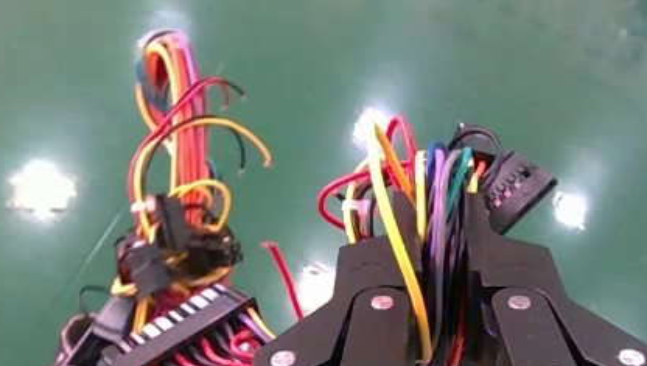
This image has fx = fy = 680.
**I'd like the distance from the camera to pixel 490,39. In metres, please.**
2.840 metres.

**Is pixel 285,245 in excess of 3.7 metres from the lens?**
No.

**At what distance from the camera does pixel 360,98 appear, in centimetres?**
227.1 centimetres.

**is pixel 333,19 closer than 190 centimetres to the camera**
No.

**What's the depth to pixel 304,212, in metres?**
1.833 metres.

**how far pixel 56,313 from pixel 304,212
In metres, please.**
0.659 metres.

